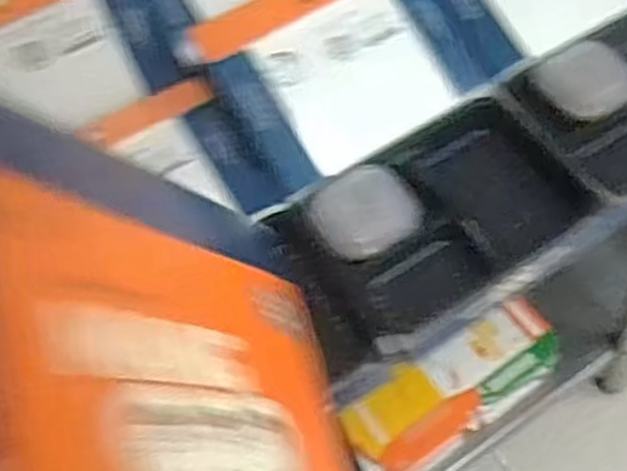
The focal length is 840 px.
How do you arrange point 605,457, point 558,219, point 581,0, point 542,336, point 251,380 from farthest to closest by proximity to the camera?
point 605,457
point 542,336
point 581,0
point 558,219
point 251,380

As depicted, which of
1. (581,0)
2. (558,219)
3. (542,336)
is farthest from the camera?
(542,336)

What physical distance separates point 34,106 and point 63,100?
2.4 cm

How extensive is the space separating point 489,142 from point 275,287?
0.352 m

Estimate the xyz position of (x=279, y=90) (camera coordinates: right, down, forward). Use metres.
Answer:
(-0.029, -0.126, 0.733)

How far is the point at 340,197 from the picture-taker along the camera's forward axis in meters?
0.707

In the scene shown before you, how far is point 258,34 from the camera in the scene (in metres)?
0.729

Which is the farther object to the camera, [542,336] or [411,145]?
[542,336]

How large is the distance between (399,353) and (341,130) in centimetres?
21.2

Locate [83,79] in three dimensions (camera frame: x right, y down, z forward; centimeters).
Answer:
(-20.0, -13.7, 75.6)

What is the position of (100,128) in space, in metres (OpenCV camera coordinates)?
(-0.181, -0.093, 0.740)

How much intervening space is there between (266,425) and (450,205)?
371 mm

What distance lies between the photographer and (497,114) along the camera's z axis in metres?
0.739

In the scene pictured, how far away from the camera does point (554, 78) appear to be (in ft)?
2.439

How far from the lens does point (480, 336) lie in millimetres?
1211

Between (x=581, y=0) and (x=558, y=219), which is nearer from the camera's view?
(x=558, y=219)

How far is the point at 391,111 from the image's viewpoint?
747 millimetres

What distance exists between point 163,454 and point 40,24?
0.519 m

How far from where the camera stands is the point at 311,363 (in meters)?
0.443

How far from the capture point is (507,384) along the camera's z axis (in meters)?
1.176

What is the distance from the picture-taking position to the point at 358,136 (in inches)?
29.33

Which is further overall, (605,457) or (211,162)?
(605,457)

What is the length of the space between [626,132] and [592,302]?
0.573m
